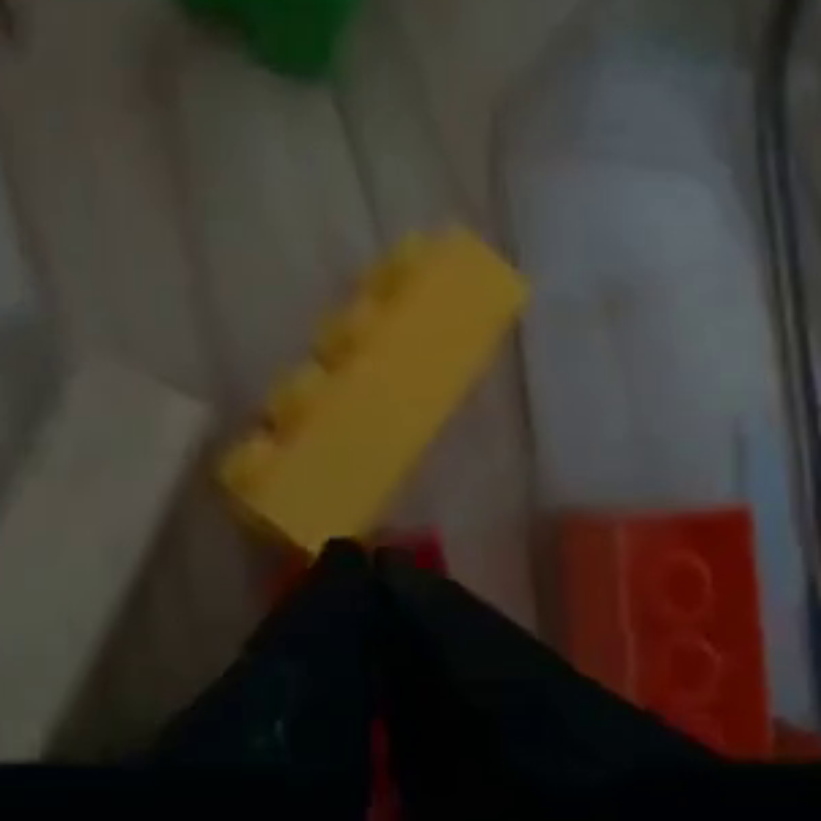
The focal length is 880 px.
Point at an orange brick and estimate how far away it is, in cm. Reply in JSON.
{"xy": [661, 640], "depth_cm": 16.7}
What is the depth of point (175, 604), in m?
0.168
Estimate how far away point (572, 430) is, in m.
0.195
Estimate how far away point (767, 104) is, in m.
0.215
